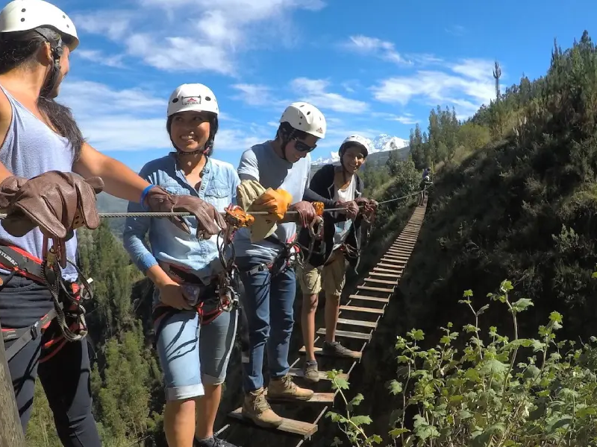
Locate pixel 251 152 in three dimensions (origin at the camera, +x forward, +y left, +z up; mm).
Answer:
(2999, 316, 473)

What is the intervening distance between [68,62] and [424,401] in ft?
7.53

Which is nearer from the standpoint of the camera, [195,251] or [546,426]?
[546,426]

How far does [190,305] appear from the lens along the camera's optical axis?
6.88ft

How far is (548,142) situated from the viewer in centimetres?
1062

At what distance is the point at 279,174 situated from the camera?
3.10 metres

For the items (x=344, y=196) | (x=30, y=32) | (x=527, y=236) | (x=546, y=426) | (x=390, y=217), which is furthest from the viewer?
(x=390, y=217)

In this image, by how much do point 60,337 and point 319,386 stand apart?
9.34 ft

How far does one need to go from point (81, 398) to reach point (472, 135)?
21.5 metres

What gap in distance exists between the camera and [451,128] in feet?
88.5

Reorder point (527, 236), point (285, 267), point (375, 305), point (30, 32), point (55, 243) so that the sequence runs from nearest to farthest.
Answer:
point (55, 243), point (30, 32), point (285, 267), point (375, 305), point (527, 236)

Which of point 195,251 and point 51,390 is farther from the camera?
point 195,251

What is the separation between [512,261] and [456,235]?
2.14m

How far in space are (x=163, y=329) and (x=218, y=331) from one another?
374 millimetres

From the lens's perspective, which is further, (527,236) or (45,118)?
(527,236)

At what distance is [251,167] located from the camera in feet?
9.44

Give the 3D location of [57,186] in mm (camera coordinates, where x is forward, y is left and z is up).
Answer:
(1088, 596, 91)

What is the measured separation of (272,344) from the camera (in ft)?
10.8

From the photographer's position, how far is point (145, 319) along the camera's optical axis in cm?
5095

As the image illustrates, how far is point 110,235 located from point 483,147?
40.7 meters

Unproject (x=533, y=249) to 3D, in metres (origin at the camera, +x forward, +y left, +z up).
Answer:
(9.17, -4.57, -0.50)

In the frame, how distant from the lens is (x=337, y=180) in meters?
4.31

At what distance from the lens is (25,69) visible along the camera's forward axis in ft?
5.04
